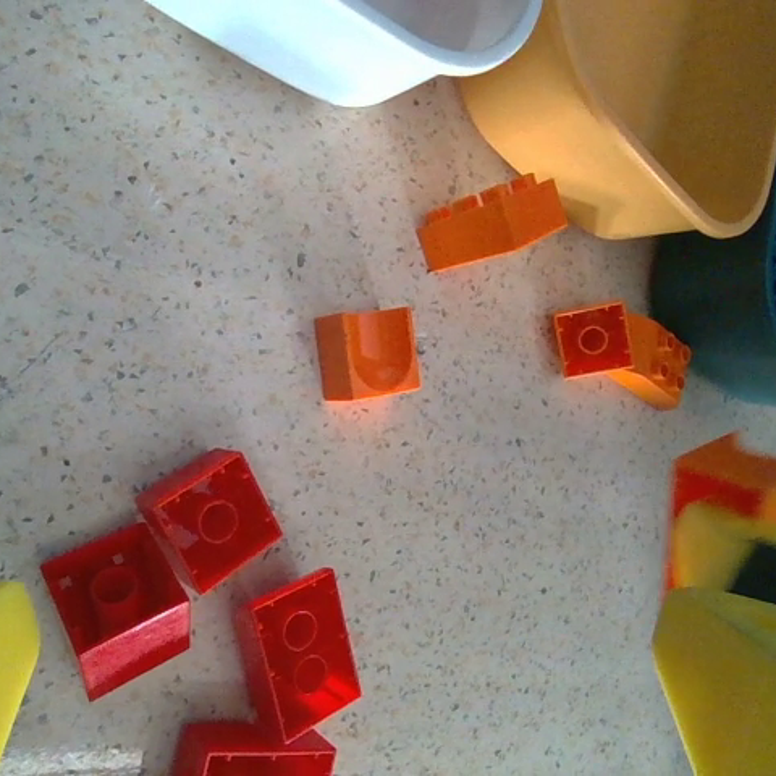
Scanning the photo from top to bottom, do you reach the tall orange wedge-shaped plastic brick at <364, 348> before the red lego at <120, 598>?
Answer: yes
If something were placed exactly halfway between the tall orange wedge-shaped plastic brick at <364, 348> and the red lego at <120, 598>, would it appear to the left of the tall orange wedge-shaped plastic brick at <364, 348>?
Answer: yes
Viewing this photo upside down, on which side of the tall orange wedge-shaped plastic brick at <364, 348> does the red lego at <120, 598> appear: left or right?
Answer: right
